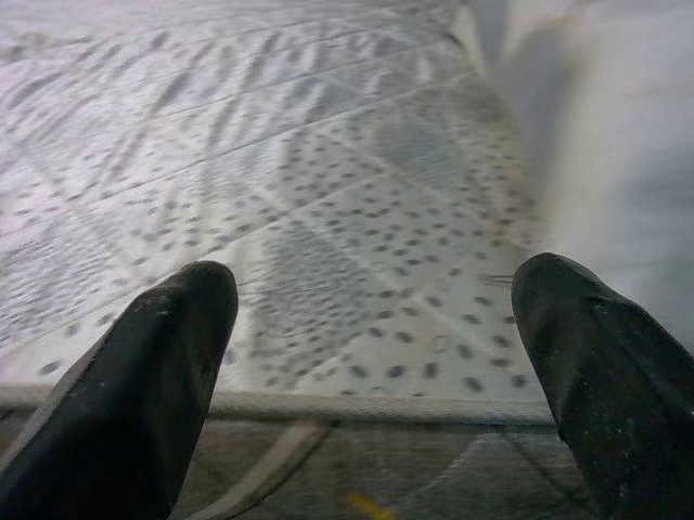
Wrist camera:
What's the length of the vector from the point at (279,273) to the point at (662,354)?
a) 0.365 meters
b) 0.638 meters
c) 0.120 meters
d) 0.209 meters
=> d
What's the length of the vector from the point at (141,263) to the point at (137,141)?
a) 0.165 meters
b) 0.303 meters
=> a
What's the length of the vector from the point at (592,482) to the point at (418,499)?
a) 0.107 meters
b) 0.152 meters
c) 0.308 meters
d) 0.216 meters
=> b
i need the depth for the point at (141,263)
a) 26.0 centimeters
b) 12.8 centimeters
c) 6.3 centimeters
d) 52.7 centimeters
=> a
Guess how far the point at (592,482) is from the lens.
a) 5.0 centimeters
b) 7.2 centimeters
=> b
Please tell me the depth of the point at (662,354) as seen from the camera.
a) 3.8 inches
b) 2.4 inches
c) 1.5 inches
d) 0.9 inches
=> b
